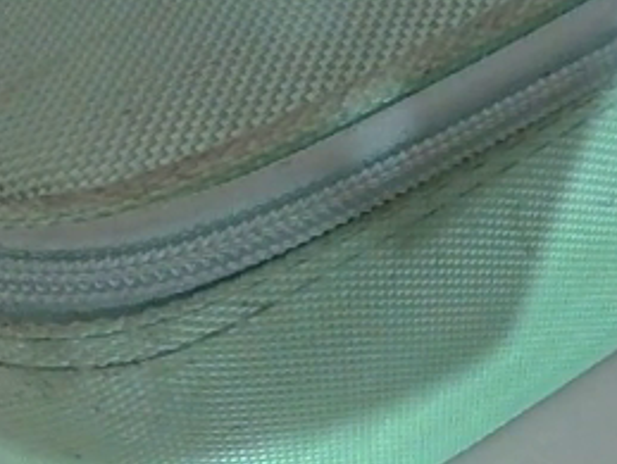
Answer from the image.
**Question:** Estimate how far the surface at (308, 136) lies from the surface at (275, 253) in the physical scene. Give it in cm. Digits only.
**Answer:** 1.4

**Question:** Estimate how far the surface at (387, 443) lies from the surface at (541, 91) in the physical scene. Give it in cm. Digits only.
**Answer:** 6.3

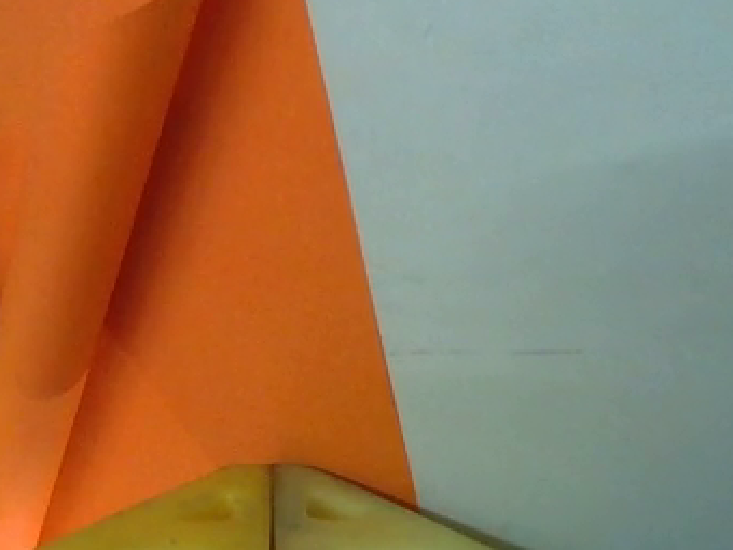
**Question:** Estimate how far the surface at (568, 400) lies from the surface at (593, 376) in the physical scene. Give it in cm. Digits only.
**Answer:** 0.3

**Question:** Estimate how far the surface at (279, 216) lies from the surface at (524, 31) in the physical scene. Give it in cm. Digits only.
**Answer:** 3.0

